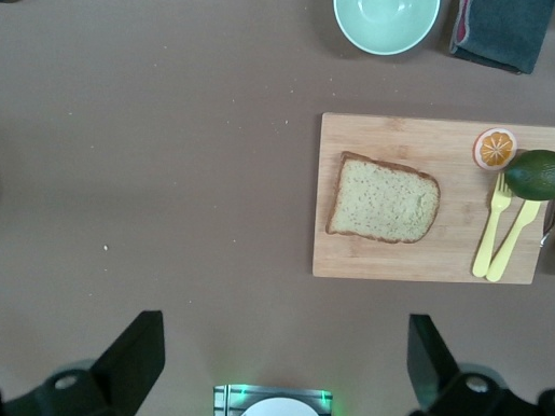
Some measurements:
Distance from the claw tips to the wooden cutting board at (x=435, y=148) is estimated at 43.4 cm.
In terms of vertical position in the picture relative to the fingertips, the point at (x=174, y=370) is further down.
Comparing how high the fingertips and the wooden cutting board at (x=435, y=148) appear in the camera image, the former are lower.
